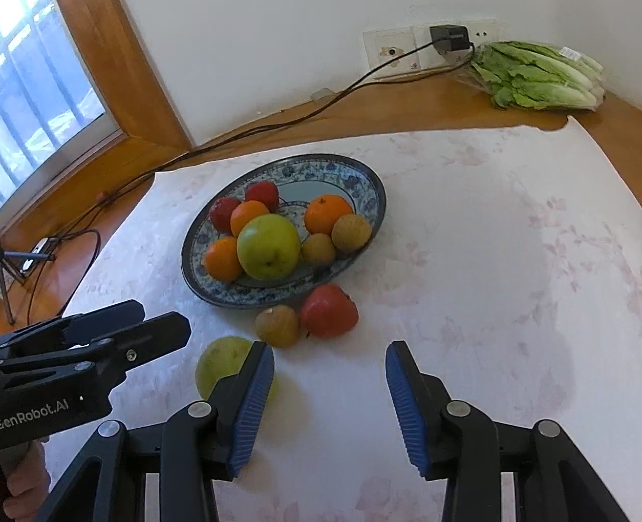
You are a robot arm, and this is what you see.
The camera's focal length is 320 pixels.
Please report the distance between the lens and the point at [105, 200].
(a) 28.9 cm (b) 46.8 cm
(b) 46.8 cm
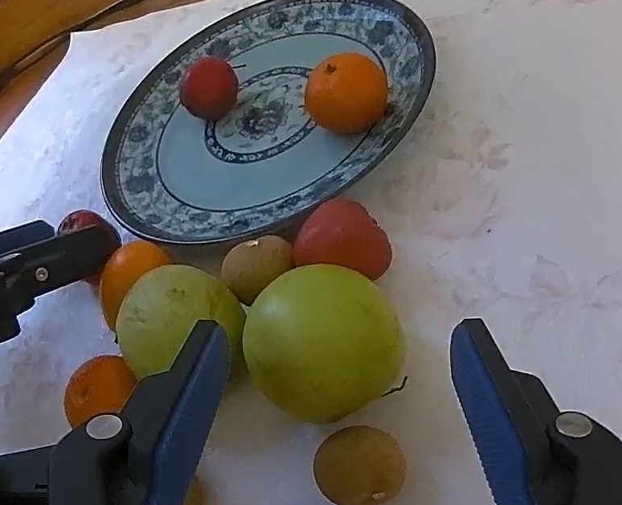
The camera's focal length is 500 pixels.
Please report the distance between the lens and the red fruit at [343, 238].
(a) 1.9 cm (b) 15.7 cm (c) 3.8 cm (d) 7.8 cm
(b) 15.7 cm
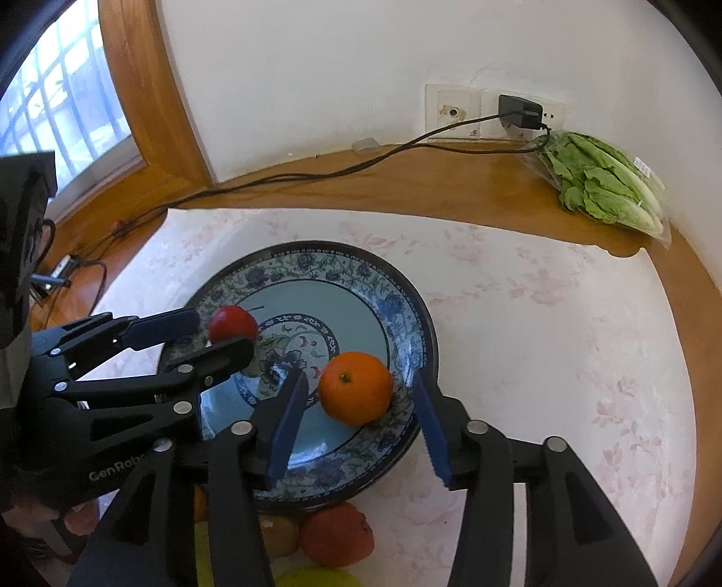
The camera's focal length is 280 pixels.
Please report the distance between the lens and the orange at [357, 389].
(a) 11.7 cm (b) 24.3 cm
(a) 11.7 cm
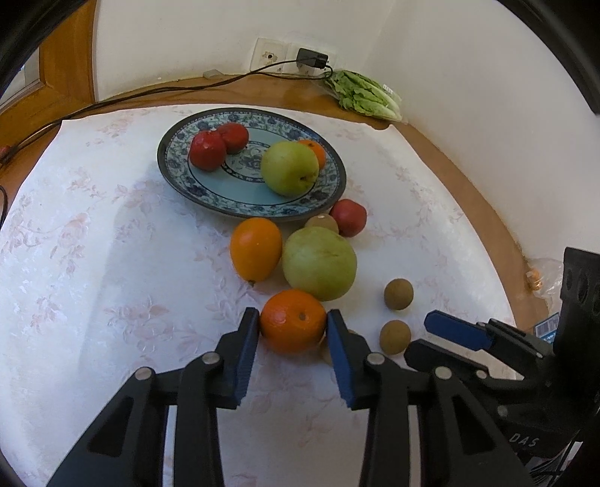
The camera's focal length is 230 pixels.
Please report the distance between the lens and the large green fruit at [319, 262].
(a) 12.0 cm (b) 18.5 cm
(a) 12.0 cm
